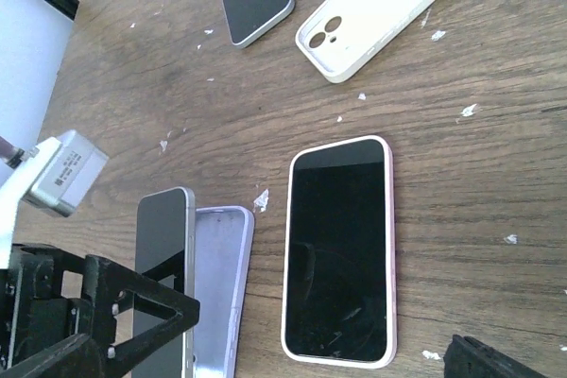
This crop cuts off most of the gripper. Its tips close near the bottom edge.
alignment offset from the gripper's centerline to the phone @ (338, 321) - 4.2 cm right, 8.1 cm down
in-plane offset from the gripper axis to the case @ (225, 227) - 4.0 cm left, 6.5 cm down
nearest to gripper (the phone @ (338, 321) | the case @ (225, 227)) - the phone
